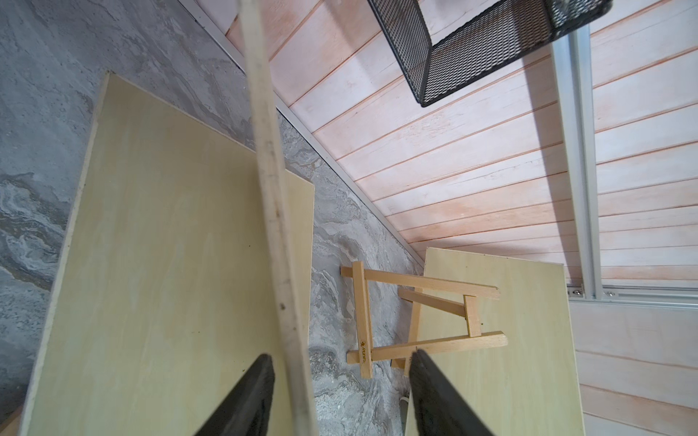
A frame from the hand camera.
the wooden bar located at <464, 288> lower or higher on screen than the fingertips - Higher
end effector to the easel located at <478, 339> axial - 0.197 m
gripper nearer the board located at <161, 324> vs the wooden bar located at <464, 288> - The board
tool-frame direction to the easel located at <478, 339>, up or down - Down
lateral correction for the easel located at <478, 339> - Right
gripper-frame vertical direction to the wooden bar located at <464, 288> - Down
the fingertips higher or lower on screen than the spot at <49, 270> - Lower
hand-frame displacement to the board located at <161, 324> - Left 0.161 m, then down 0.084 m, then forward 0.093 m
